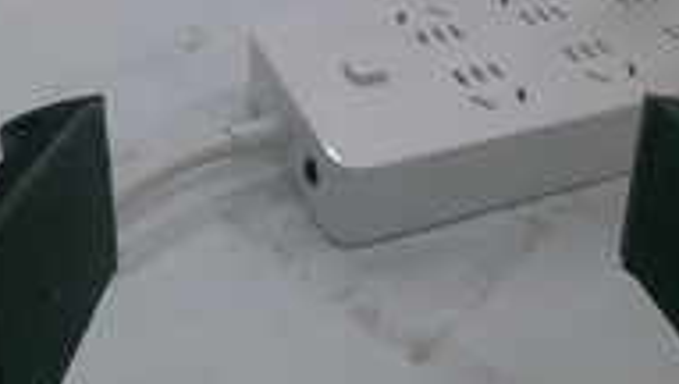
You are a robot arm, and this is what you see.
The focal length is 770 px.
The camera is separated from the surface at (282,382) by 19.1 centimetres.
The camera sees the white power strip seen at (570,76) at a depth of 24.7 centimetres.
Along the camera's viewing axis, the surface at (545,325) is 20.9 centimetres out.
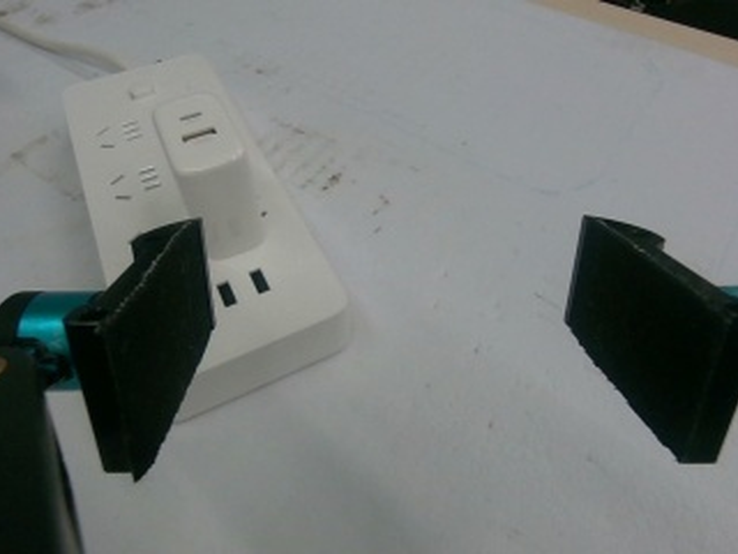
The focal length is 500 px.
The camera is separated from the charger seen at (208,174) by 18.3 centimetres.
The camera sees the surface at (254,250) at a depth of 21.4 centimetres.
Along the camera's viewing axis, the surface at (520,379) is 21.2 centimetres out.
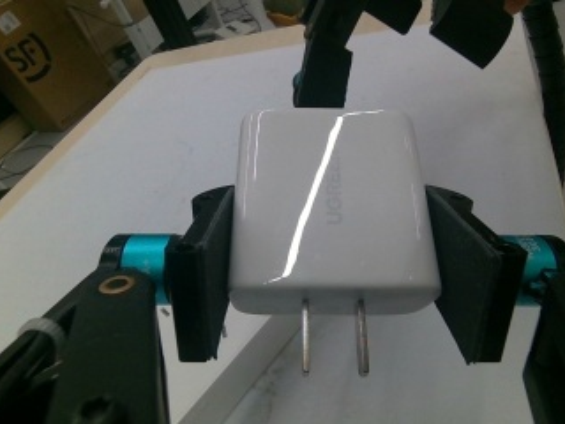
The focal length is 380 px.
The camera is separated from the surface at (52,52) by 218.8 centimetres.
The camera sees the charger seen at (329,212) at a depth of 9.2 centimetres.
Along the camera's viewing axis, the surface at (9,99) is 222.2 centimetres out.
